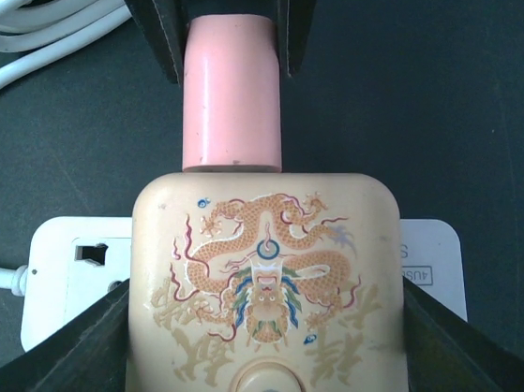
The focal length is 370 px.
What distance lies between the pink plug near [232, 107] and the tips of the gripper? around 5.0 cm
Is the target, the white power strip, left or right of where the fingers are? left
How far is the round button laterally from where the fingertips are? 0.1 cm to the right
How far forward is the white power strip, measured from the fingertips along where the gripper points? around 3.1 cm
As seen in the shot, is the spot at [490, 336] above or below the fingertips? below
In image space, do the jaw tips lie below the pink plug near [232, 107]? yes
